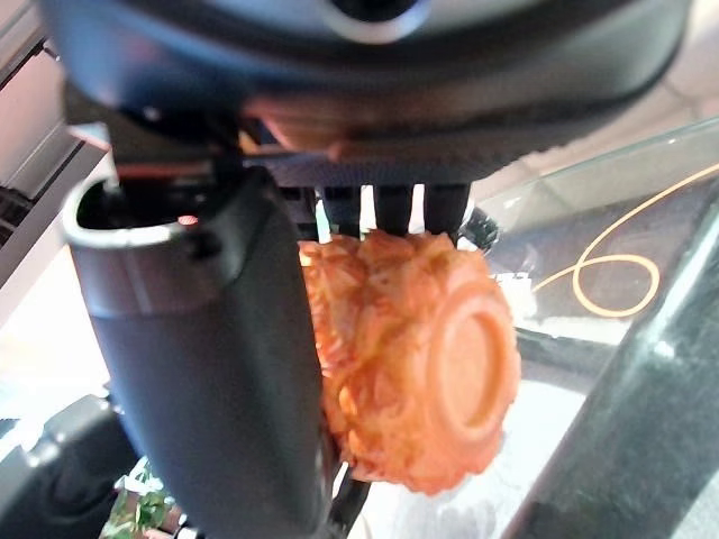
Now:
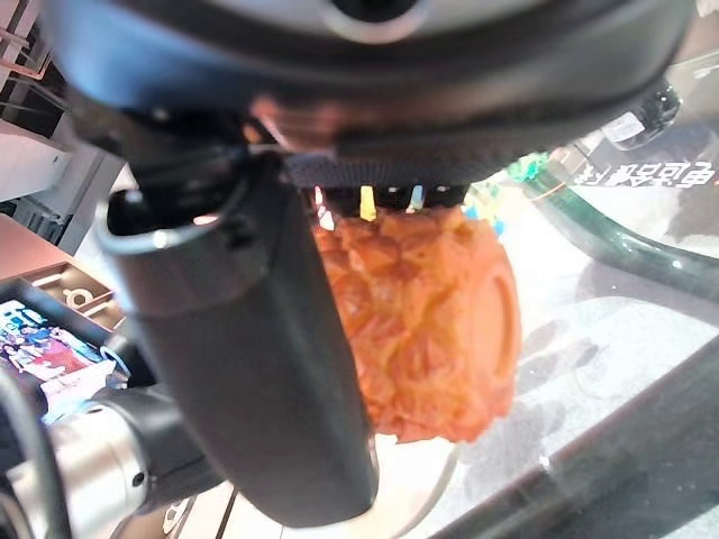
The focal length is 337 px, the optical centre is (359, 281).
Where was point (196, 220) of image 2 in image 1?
moved
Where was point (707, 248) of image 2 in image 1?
[561, 328]
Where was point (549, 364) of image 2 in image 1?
hidden
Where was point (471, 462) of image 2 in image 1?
out of view
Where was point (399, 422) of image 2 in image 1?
moved
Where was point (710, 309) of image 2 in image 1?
[578, 381]
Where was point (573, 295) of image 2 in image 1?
hidden
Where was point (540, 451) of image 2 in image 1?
out of view
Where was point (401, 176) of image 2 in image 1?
on the gripper
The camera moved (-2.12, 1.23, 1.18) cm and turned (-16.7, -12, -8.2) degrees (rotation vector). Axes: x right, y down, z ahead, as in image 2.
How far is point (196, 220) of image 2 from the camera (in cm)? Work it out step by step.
Match in image 1: it moved, so can't triangulate
Depth ≈ 5.5 cm
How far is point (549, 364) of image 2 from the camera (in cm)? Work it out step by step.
Match in image 1: hidden, so can't triangulate
Depth ≈ 29.4 cm
